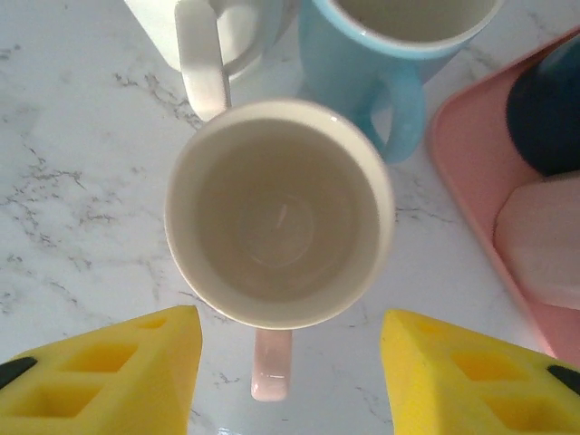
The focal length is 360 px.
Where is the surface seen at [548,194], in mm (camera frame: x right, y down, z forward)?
(147, -12, 198)

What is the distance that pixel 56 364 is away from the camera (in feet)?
0.206

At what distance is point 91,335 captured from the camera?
74 mm

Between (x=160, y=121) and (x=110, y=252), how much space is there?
0.088m

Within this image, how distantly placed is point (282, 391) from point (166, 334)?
76 mm

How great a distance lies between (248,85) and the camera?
0.233 meters

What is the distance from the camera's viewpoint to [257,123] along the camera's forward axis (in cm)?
13.0

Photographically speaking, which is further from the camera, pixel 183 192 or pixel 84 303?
pixel 84 303

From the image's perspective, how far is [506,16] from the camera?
0.249 meters

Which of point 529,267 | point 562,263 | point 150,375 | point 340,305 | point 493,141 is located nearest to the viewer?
point 150,375

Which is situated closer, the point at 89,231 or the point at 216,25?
the point at 216,25

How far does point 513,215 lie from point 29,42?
0.326 metres

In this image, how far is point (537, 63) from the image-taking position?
9.08 inches

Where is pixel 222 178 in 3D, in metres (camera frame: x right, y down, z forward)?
(-0.027, -0.016, 0.147)

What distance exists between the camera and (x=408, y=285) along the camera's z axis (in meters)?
0.226

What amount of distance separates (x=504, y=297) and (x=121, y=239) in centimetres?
24.7

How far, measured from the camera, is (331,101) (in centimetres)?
21.0
